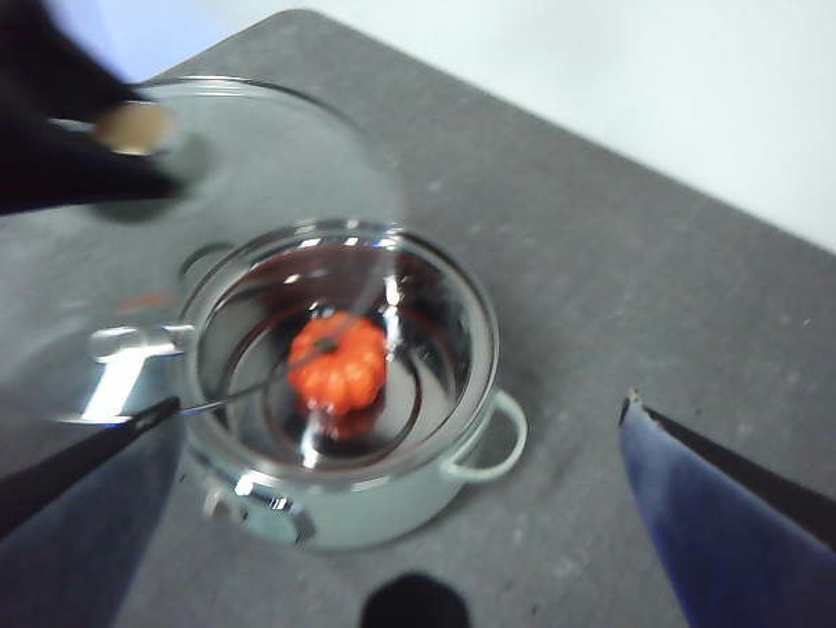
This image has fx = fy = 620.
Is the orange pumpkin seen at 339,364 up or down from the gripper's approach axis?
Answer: Down
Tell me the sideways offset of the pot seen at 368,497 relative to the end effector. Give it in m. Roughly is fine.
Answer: Left by 0.02 m
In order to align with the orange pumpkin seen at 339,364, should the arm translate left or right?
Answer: Left
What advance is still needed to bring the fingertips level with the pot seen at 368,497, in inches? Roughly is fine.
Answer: 8 in
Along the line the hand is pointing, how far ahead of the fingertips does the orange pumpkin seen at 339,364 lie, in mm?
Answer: 299 mm
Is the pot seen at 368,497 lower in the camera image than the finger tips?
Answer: Yes
